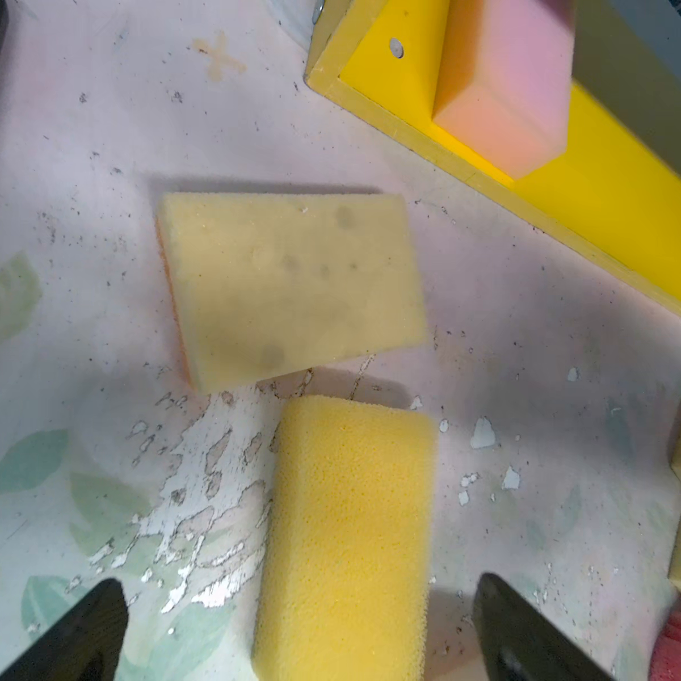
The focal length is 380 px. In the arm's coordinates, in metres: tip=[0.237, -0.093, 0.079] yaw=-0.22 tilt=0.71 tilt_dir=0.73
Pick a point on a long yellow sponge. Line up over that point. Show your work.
Long yellow sponge: at (349, 531)
Where the gripper would land: (213, 520)
Offset right in the picture: about 0.048 m
Offset up in the picture: about -0.004 m
Picture right, in the arm's axes = (cos(yaw), sin(yaw)) = (cos(-0.22), sin(-0.22)) = (0.976, -0.218)
Picture up, in the arm's axes = (-sin(yaw), cos(yaw)) = (0.218, 0.976)
Move = offset right * picture right + offset up * picture up = 0.048 * (0.976, -0.218) + (-0.004) * (0.218, 0.976) = (0.046, -0.014) m
Goal = tip + move = (0.237, -0.093) + (0.046, -0.014) = (0.283, -0.107) m
Distance to move = sqrt(0.046^2 + (-0.014)^2) = 0.048 m
Lined up already (within 0.02 m)? 0.048 >= 0.02, so no
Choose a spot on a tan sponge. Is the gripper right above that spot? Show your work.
Tan sponge: at (291, 282)
Where the gripper would land: (213, 520)
Offset right in the picture: about 0.024 m
Offset up in the picture: about 0.090 m
Picture right, in the arm's axes = (cos(yaw), sin(yaw)) = (cos(-0.22), sin(-0.22)) = (0.976, -0.218)
Picture up, in the arm's axes = (-sin(yaw), cos(yaw)) = (0.218, 0.976)
Move = offset right * picture right + offset up * picture up = 0.024 * (0.976, -0.218) + 0.090 * (0.218, 0.976) = (0.043, 0.083) m
Goal = tip + move = (0.237, -0.093) + (0.043, 0.083) = (0.280, -0.010) m
Distance to move = sqrt(0.043^2 + 0.083^2) = 0.093 m
Lined up (within 0.02 m)? 0.093 >= 0.02, so no
